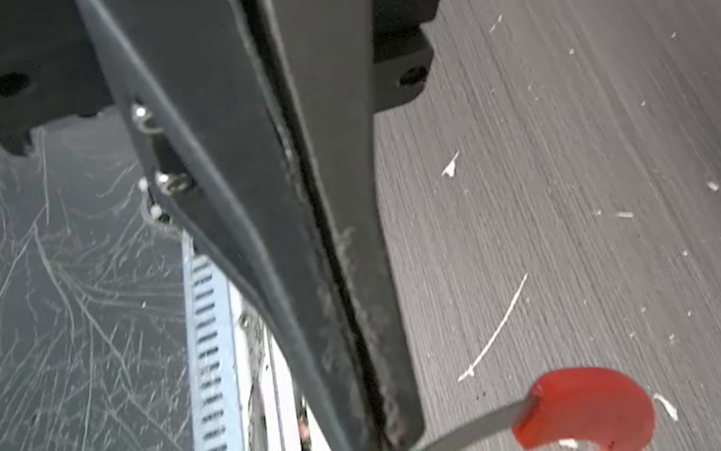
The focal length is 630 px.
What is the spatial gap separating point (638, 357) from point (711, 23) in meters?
0.234

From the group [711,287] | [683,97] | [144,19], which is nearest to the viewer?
[144,19]

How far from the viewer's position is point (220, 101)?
3.61 inches

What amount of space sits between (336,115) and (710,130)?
395 millimetres

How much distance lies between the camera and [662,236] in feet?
1.305

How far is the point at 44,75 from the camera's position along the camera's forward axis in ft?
0.382

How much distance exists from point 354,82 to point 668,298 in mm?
351

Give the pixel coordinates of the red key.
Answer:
[590,407]

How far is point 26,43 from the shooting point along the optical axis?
0.103m

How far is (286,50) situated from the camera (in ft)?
0.313

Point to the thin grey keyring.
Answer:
(473, 428)

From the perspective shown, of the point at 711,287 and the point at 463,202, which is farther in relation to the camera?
the point at 463,202

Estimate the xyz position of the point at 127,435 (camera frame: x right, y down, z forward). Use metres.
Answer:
(-0.168, 0.139, 0.491)

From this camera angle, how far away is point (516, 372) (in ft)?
1.332

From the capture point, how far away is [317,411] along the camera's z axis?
0.317 feet

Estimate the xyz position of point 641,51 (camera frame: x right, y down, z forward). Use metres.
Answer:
(0.209, -0.122, 0.445)

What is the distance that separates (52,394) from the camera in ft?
1.740

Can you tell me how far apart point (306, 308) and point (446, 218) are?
1.226 ft

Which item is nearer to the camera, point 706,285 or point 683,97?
point 706,285
